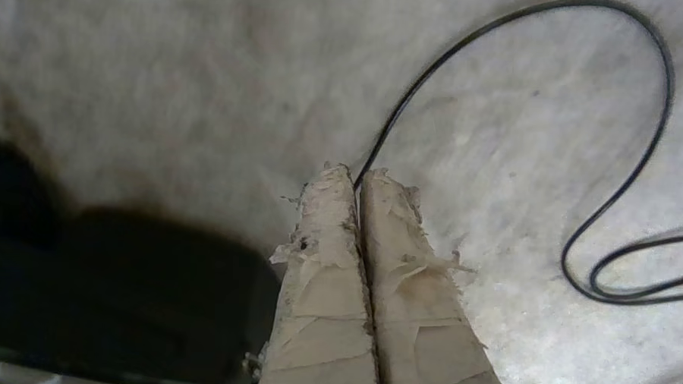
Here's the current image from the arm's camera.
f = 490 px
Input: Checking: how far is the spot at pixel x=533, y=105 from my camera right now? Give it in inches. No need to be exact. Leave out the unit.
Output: 18
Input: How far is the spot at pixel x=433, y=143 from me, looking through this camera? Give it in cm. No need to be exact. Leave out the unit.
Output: 47
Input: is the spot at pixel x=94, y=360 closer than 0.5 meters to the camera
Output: yes
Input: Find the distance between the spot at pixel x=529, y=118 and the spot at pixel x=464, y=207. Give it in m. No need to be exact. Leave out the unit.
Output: 0.11
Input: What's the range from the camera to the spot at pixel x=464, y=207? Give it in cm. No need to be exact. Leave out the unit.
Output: 51
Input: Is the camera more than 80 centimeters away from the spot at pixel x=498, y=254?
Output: no
